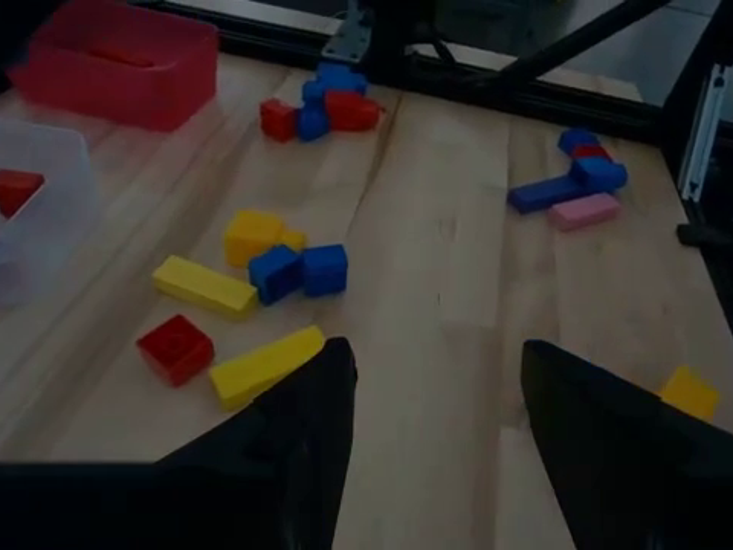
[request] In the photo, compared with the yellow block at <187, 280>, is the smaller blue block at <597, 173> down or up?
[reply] Up
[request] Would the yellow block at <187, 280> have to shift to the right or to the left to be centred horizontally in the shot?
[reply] Right
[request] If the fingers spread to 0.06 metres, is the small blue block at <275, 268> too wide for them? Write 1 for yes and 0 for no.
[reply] 0
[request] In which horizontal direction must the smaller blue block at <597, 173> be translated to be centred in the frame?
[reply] Left
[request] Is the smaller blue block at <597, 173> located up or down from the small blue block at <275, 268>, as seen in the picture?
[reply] Up
